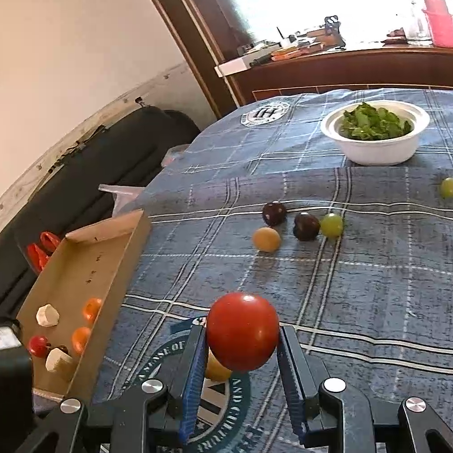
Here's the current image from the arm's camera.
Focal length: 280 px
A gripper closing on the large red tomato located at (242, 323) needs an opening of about 30 millimetres.
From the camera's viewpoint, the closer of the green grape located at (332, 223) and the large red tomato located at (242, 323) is the large red tomato.
